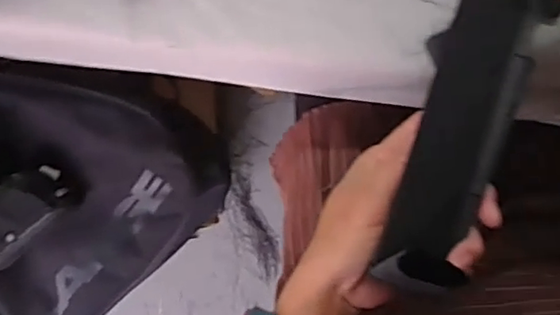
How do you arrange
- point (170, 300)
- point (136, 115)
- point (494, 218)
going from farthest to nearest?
point (170, 300) → point (136, 115) → point (494, 218)

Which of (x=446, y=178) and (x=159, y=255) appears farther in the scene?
(x=159, y=255)

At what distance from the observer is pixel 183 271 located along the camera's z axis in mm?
1205

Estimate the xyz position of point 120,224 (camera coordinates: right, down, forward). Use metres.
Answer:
(-0.215, 0.090, 0.841)

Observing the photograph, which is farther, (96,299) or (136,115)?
(96,299)

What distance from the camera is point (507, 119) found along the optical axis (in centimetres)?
31.4

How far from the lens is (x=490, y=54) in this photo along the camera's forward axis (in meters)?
0.314

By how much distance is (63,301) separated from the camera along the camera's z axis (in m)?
0.876

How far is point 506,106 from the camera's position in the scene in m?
0.314

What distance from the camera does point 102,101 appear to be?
2.621 ft

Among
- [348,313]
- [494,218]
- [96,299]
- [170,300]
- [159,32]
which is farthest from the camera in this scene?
[170,300]

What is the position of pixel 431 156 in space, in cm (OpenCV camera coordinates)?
(8.4, 0.0, 31.9)

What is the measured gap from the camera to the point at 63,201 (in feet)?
2.772

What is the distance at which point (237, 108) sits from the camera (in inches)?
44.88

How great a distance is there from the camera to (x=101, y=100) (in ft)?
2.619

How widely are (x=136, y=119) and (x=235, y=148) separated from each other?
14.95 inches

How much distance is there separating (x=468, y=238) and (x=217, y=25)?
0.772 ft

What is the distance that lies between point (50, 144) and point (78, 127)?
0.050 meters

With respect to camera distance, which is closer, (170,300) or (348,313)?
(348,313)

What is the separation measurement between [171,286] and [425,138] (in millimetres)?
977

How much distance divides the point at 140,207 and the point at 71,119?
0.147m

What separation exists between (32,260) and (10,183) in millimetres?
123

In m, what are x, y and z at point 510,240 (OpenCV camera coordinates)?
(0.173, 0.063, 0.430)
